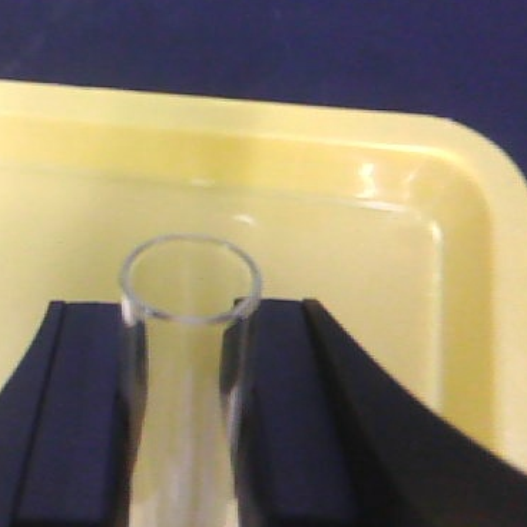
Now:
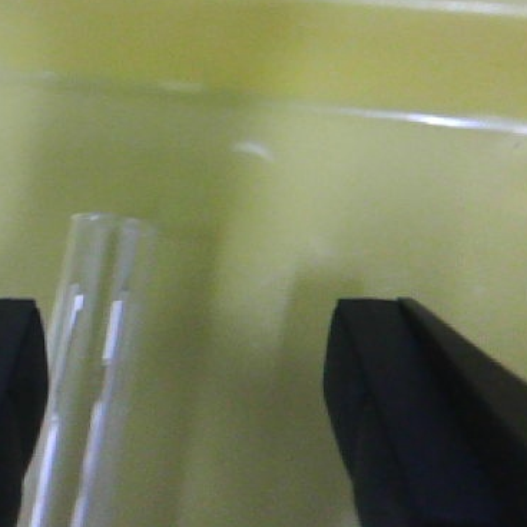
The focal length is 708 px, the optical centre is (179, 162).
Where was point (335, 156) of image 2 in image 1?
[284, 219]
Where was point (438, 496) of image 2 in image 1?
on the gripper
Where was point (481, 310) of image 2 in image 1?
[374, 314]
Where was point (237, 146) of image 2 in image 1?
[223, 212]
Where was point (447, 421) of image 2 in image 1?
on the gripper
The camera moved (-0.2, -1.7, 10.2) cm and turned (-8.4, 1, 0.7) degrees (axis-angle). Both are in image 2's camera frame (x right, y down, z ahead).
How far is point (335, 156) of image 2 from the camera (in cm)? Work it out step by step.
Match in image 1: (284, 219)
Lens distortion: small
Without the rotation = (284, 219) rotated by (8.4, -1, -0.7) degrees = (271, 114)
Parallax in x = 271 − 335 = -64 px
Pixels from centre = 271 − 179 = 92 px
Depth = (focal length × move right − pixels from centre × move ahead) / parallax = (708 × (-0.2) − 92 × 10.2) / (-64) = (-141.6 − 938.4) / (-64) = -1080 / (-64) = 16.9 cm
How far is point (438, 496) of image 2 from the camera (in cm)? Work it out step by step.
Match in image 1: it moves with the camera, so can't triangulate
Depth ≈ 7.1 cm
